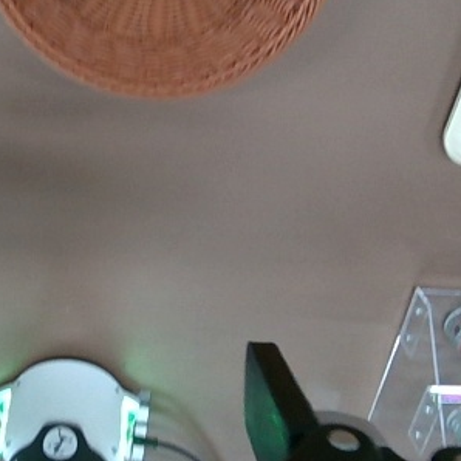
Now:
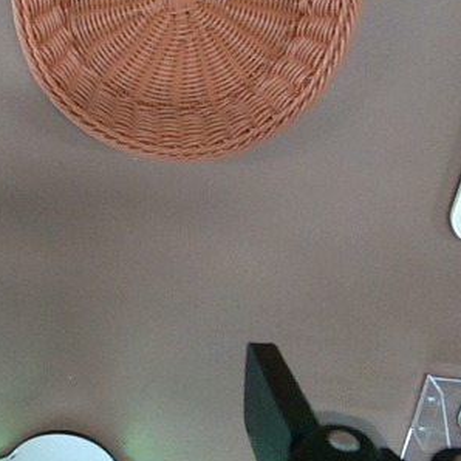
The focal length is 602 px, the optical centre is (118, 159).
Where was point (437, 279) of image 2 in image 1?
[428, 198]
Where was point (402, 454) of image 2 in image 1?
[391, 359]
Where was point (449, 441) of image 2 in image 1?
[434, 348]
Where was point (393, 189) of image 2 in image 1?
[386, 112]
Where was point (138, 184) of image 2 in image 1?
[123, 121]
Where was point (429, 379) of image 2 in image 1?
[417, 292]
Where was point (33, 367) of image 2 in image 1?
[31, 301]
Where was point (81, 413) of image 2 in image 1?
[81, 341]
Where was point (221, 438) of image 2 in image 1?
[218, 355]
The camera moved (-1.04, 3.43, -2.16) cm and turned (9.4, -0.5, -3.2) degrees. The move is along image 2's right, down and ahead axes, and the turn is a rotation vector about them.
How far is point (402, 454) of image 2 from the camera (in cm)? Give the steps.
In image 1: (391, 359)
Lens distortion: small
With the camera's turn undone = (391, 359) rotated by (-9.4, 0.5, 3.2) degrees = (403, 494)
Disparity in y = 494 - 454 = 40 px
Pixels from centre = 494 - 159 = 335 px
Depth = (focal length * move down - pixels from centre * move ahead) / disparity = (602 * 3.43 - 335 * (-2.16)) / 40 = (2064.86 - (-723.6)) / 40 = 2788.46 / 40 = 69.7 cm
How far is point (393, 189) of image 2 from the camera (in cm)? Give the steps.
In image 1: (386, 112)
Lens distortion: small
With the camera's turn undone = (386, 112) rotated by (-9.4, 0.5, 3.2) degrees = (393, 226)
Disparity in y = 226 - 189 = 37 px
Pixels from centre = 226 - 159 = 67 px
Depth = (focal length * move down - pixels from centre * move ahead) / disparity = (602 * 3.43 - 67 * (-2.16)) / 37 = (2064.86 - (-144.72)) / 37 = 2209.58 / 37 = 59.7 cm
